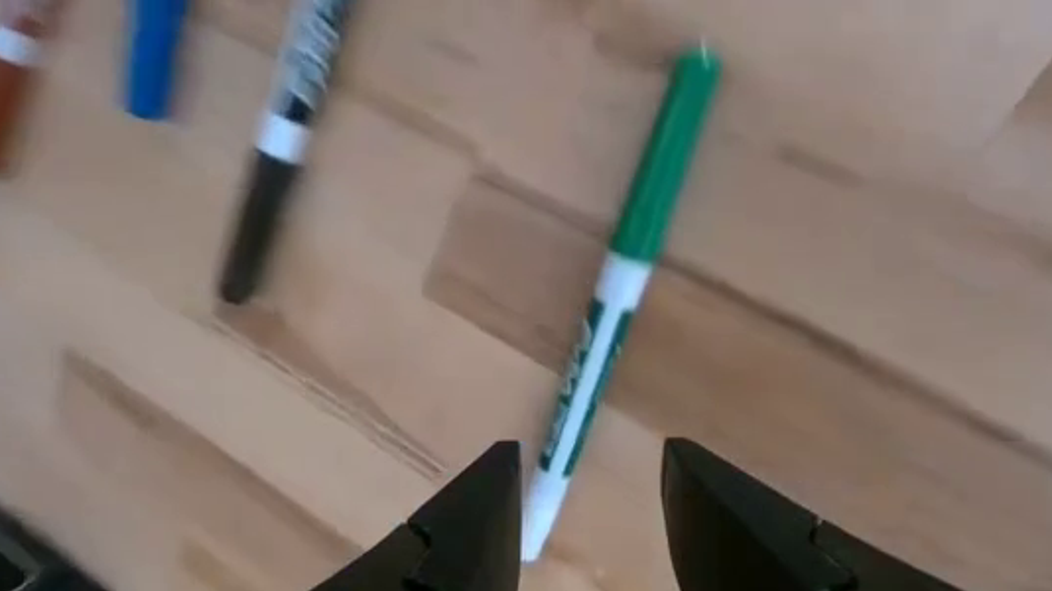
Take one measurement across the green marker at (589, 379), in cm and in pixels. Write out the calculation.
Actual size ~ 13.8 cm
Opposite edges: (527, 559), (705, 50)
Size in pixels = sqrt((705 - 527)**2 + (559 - 50)**2) = 539 px
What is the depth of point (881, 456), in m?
0.151
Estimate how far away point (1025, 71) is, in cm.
12.5
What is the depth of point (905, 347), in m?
0.144
